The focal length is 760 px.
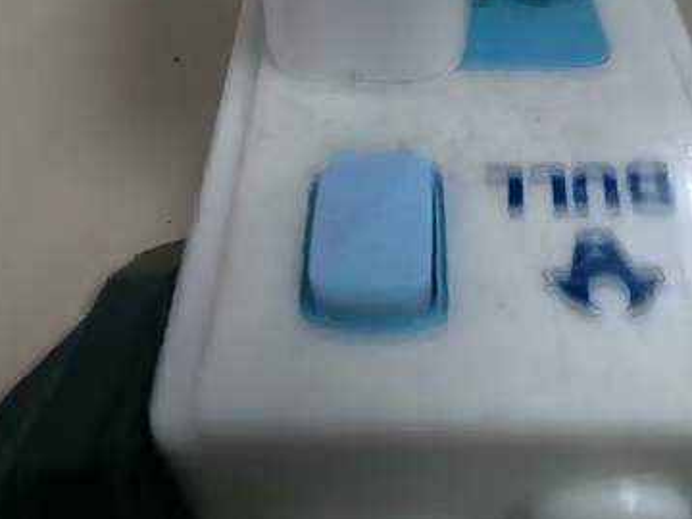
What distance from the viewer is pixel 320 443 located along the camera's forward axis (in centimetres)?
6.4

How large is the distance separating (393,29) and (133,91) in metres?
0.06

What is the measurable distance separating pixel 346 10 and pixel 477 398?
0.04m

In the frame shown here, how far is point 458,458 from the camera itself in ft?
0.21

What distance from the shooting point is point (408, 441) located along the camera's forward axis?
0.207 ft

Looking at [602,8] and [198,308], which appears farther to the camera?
[602,8]

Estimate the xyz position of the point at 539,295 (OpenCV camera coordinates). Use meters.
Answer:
(0.018, 0.003, 0.069)

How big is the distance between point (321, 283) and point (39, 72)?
82 millimetres

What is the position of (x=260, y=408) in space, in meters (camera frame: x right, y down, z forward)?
(-0.007, 0.012, 0.064)

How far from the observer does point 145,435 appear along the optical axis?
0.216ft

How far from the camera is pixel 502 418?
2.47 inches

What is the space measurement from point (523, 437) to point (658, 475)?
0.044 ft

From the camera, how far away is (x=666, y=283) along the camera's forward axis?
68mm

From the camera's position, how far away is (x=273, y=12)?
0.08 metres

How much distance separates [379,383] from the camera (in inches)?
2.53

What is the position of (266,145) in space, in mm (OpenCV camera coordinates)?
(-8, -12, 80)

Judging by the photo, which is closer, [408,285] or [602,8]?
[408,285]

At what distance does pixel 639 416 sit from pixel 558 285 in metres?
0.01

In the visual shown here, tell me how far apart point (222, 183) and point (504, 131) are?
0.03 metres

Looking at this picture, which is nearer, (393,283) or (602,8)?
(393,283)

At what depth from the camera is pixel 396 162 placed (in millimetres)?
75
